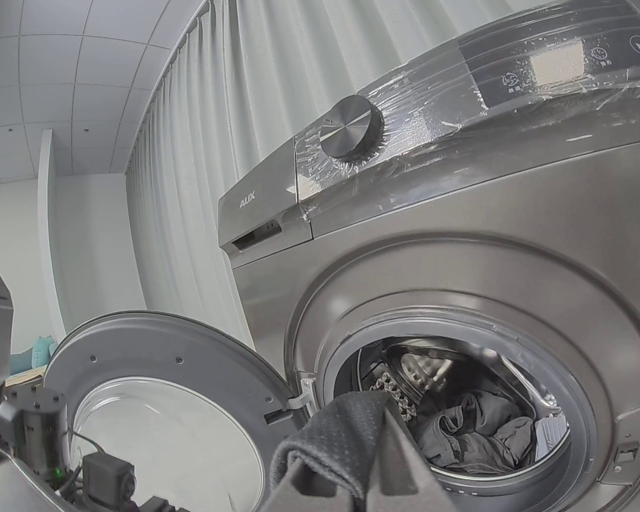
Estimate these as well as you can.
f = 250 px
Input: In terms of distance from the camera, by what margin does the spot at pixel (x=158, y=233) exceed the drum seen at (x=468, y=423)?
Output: The distance from the camera to the spot at pixel (x=158, y=233) minus the distance to the drum seen at (x=468, y=423) comes out to 79.5 in.
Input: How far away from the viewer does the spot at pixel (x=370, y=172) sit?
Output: The spot at pixel (x=370, y=172) is at a depth of 8.0 in.
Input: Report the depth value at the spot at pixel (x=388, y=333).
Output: The depth of the spot at pixel (x=388, y=333) is 9.0 in.
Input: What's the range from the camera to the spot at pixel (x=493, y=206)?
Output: The photo places the spot at pixel (x=493, y=206) at a depth of 5.7 in.
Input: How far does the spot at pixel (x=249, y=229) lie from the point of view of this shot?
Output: Seen from the camera, the spot at pixel (x=249, y=229) lies at a depth of 13.1 in.
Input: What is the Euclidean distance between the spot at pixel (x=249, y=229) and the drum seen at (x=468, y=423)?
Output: Measured in 3D, the distance from the spot at pixel (x=249, y=229) to the drum seen at (x=468, y=423) is 19.9 in.
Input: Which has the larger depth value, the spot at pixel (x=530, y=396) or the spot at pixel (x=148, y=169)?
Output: For the spot at pixel (x=530, y=396) versus the spot at pixel (x=148, y=169), the deeper object is the spot at pixel (x=148, y=169).
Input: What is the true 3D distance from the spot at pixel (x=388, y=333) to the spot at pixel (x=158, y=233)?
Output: A string stretched from the spot at pixel (x=388, y=333) to the spot at pixel (x=158, y=233) would measure 109.3 in.
